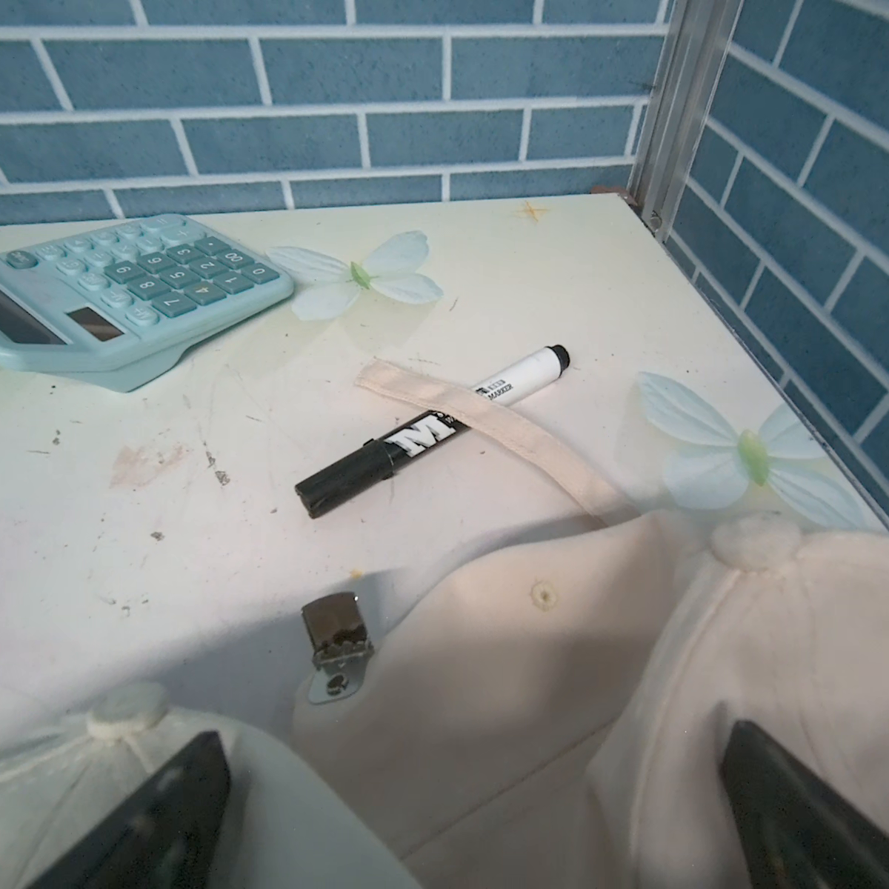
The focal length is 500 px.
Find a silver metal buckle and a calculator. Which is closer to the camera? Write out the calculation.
Silver metal buckle: at (344, 650), depth ≈ 16.2 cm
Calculator: at (92, 307), depth ≈ 24.6 cm
Comparison: 16.2 < 24.6
Closer: silver metal buckle
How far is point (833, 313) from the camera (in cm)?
31.0
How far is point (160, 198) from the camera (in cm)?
38.0
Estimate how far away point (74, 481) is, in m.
0.21
